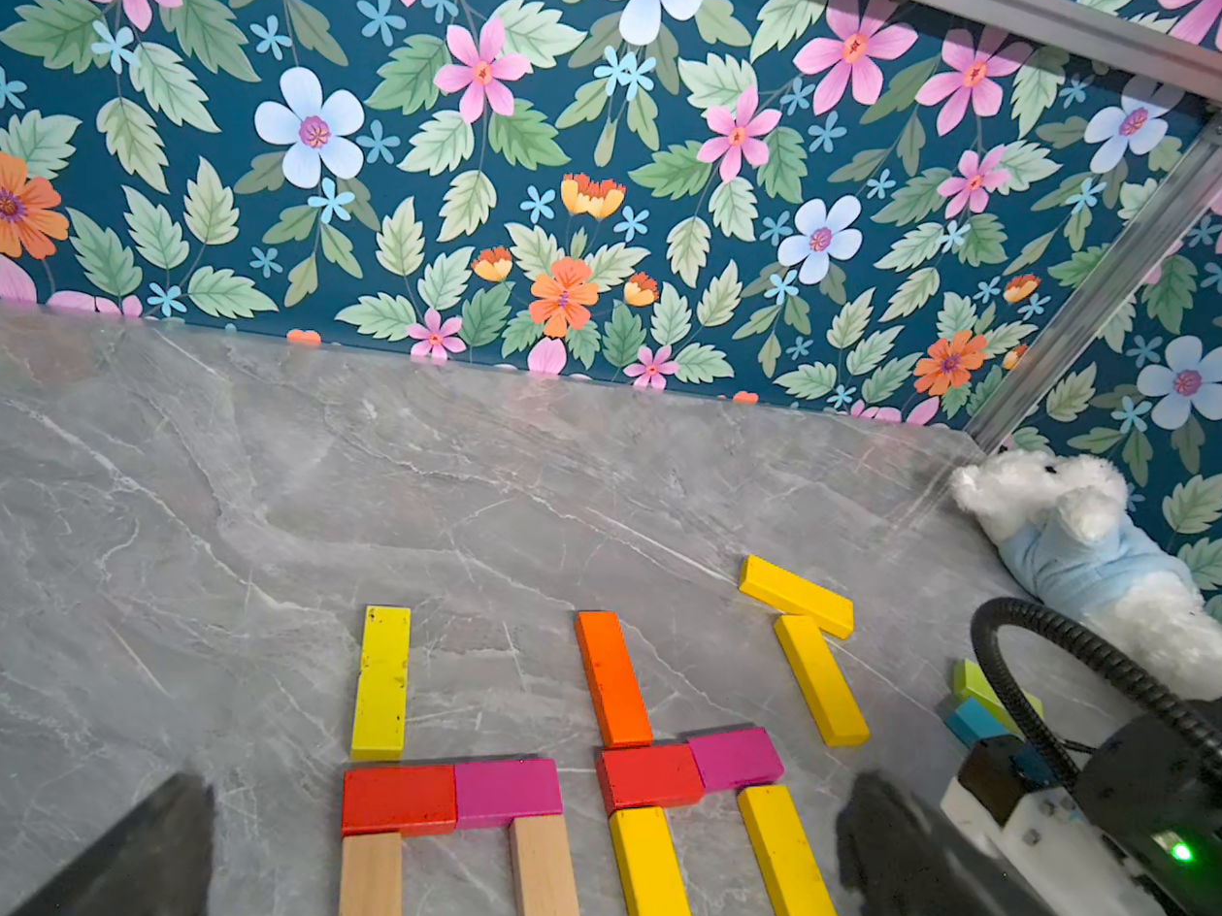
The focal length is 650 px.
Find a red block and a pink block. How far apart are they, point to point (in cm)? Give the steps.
Red block: pixel (402, 801), depth ~ 34.9 cm
Pink block: pixel (506, 792), depth ~ 36.8 cm
Gap across the image ~ 5.5 cm
Depth gap = 36.8 - 34.9 = 1.9 cm
Distance = sqrt(gap across the image**2 + depth gap**2) = sqrt(5.5**2 + 1.9**2) = 5.8 cm
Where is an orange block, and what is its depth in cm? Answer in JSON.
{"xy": [621, 715], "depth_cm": 41.8}
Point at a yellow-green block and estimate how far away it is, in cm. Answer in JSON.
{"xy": [790, 873], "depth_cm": 37.4}
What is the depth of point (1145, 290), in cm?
67.2
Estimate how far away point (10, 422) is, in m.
0.479
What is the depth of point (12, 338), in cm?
54.0
